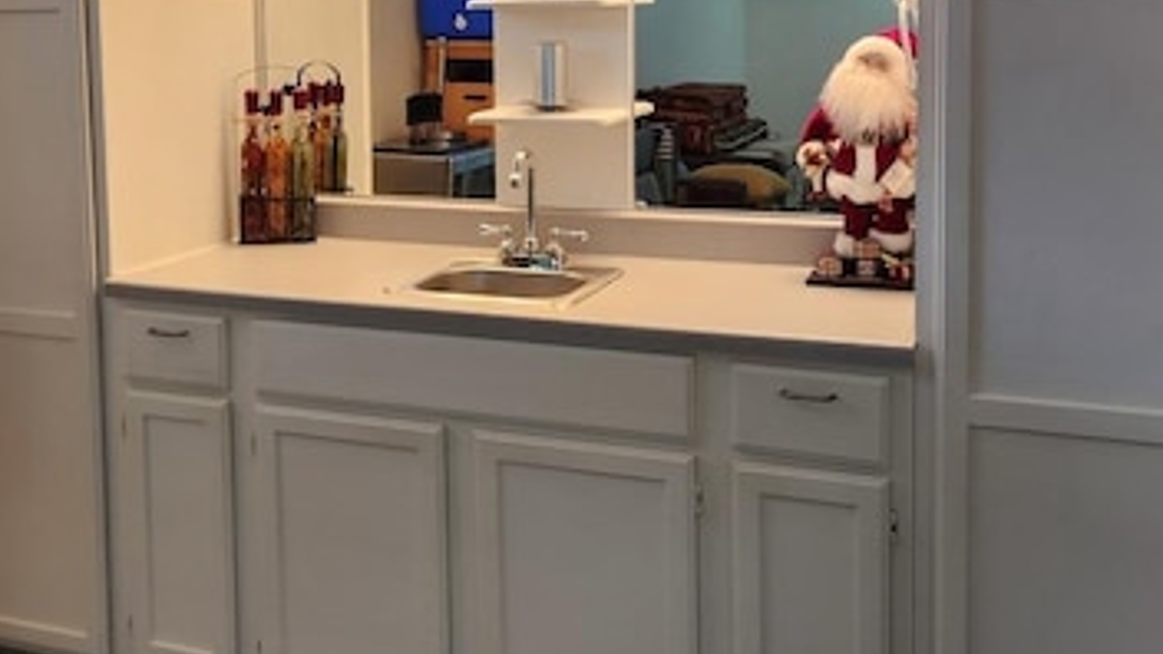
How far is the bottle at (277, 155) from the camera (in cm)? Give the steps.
Opposite edges: (277, 90), (281, 239)
Physical size ~ 33.7 cm
Size in the image = sqrt((281 - 277)**2 + (239 - 90)**2) = 149 px
Focal length ~ 1480 px
Depth = focal length * physical size / size in the image = 1480 * 33.7 / 149 = 334.7 cm
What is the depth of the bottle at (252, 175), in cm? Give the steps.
Opposite edges: (254, 88), (254, 243)
Physical size ~ 35.3 cm
Size in the image = 243 - 88 = 155 px
Depth = focal length * physical size / size in the image = 1480 * 35.3 / 155 = 337.1 cm
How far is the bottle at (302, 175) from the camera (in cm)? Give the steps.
Opposite edges: (304, 91), (303, 241)
Physical size ~ 34.3 cm
Size in the image = sqrt((304 - 303)**2 + (241 - 91)**2) = 150 px
Depth = focal length * physical size / size in the image = 1480 * 34.3 / 150 = 338.4 cm
